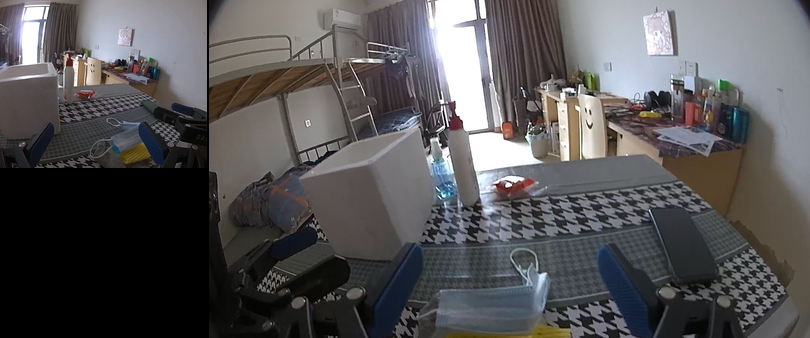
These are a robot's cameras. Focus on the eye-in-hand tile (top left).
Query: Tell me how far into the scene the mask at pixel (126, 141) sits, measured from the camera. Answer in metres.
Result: 0.191 metres
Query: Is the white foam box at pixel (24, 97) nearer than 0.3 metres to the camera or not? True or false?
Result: True
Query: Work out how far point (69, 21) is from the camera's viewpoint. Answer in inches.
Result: 125.2 inches
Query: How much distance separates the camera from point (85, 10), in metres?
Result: 2.760 metres
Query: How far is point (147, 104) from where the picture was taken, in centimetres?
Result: 46.3 centimetres
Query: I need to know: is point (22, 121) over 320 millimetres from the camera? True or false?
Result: False
